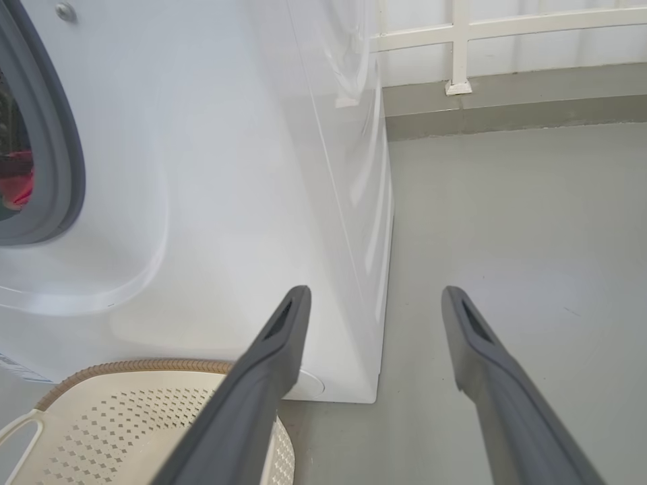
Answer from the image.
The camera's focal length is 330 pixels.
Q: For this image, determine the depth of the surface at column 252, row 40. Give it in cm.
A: 13.5 centimetres
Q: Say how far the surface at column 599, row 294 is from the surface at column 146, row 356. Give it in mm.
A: 607 millimetres
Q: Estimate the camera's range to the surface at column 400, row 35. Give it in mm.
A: 763 millimetres
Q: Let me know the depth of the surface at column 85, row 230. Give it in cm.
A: 27.5 centimetres
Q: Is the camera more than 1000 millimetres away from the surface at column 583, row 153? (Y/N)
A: N
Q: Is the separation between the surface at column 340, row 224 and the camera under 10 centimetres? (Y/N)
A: N
